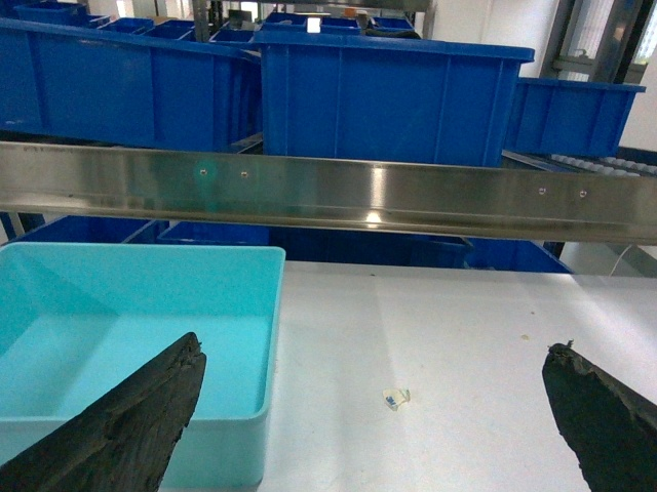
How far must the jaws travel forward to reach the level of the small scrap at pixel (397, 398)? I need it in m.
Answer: approximately 0.220 m
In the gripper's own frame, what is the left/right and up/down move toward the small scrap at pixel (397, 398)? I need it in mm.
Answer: 53 mm right, 276 mm down
